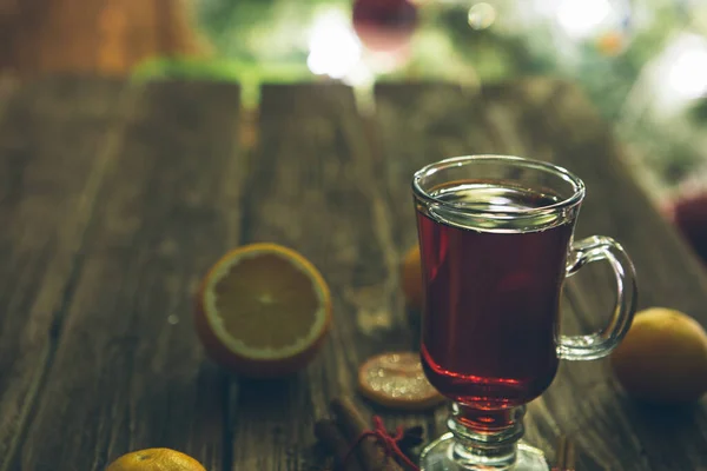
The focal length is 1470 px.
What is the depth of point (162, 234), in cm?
90.1
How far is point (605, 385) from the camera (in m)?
0.733
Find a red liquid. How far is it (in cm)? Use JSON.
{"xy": [490, 299], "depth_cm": 64.2}
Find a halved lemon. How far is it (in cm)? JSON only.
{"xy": [263, 311], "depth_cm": 73.1}
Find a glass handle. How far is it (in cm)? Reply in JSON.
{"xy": [622, 299], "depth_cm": 65.7}
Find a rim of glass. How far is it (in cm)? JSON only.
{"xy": [501, 160], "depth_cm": 67.7}
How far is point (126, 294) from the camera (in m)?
0.819
